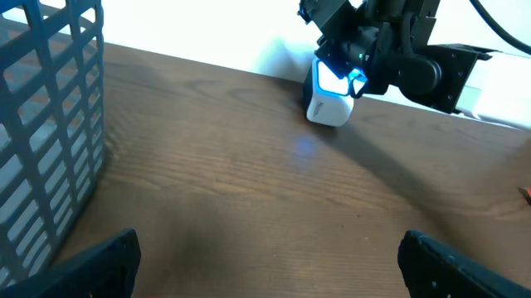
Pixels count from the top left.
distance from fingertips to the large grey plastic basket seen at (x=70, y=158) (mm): 202
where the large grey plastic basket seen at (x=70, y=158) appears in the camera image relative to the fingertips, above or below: above
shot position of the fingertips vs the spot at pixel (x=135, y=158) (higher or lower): lower
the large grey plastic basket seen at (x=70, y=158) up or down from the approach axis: down
